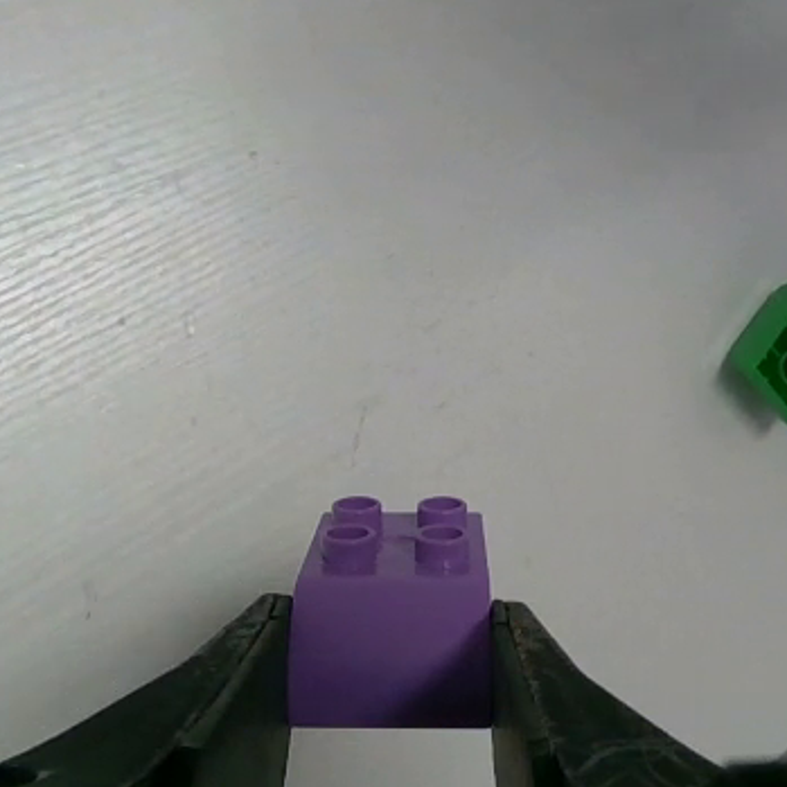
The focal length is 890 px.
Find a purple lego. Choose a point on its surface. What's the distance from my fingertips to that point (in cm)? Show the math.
Where the fingertips would meet: pixel (392, 620), depth ~ 14.9 cm
Purple lego: pixel (393, 596), depth ~ 13.7 cm
Forward = object depth - fingertip depth = 13.7 - 14.9 = -1.2 cm
Right of the fingertips ~ 0.1 cm
Down from the fingertips ~ -0.5 cm
Straight-line distance = sqrt(forward**2 + right**2 + down**2) = sqrt((-1.2)**2 + 0.1**2 + (-0.5)**2) = 1.3 cm
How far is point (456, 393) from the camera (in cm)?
29.8
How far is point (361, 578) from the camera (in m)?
0.139
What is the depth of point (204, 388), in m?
0.265
